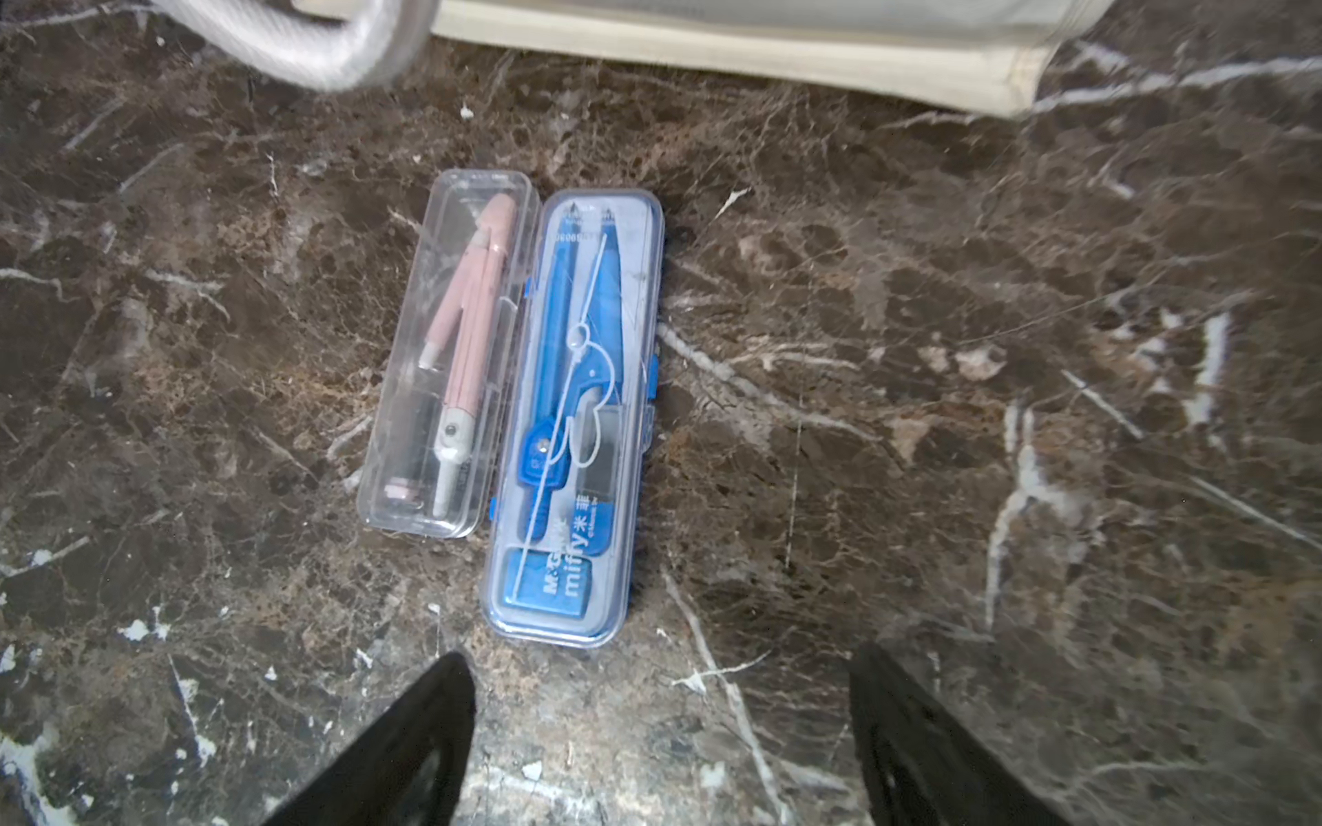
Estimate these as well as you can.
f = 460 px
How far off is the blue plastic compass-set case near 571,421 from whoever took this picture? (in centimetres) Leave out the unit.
16.3

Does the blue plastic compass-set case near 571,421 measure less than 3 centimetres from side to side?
No.

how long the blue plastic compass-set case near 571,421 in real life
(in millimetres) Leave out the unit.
157

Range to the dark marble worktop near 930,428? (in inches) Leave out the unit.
6.4

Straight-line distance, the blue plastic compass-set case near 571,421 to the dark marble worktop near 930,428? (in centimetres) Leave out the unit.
12.6

